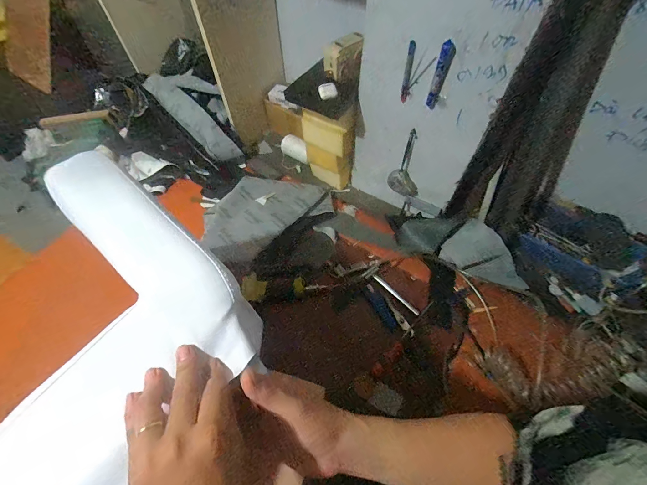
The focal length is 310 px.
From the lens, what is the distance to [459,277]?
0.86 metres

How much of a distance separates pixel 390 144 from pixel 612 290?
2.524 ft

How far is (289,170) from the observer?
111.6 cm

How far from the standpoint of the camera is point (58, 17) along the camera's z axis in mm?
1208

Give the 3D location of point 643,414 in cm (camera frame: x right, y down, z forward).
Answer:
(67.0, 35.9, 64.4)

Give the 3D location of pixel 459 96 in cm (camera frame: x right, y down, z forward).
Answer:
(28.8, -30.9, 65.0)

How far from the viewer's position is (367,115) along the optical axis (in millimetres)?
826

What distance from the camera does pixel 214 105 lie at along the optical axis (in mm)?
1157

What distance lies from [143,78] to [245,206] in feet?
2.04

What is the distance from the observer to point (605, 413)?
652 millimetres

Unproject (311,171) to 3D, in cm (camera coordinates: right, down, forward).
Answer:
(-4.0, -24.4, 105.0)

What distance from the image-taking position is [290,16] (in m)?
1.01

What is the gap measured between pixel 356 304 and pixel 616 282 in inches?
29.65

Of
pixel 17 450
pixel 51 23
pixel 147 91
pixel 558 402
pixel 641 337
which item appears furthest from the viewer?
pixel 51 23

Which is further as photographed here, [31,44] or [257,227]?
[31,44]

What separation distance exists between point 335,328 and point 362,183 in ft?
1.56

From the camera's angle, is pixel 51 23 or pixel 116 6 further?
pixel 51 23

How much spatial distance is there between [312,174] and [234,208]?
0.29m

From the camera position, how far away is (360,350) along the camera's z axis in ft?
2.53

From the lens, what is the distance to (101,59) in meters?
1.33

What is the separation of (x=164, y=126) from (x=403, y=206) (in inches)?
34.20

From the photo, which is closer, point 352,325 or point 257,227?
point 352,325

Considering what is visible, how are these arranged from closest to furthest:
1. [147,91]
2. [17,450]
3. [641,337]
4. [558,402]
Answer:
[17,450], [558,402], [641,337], [147,91]
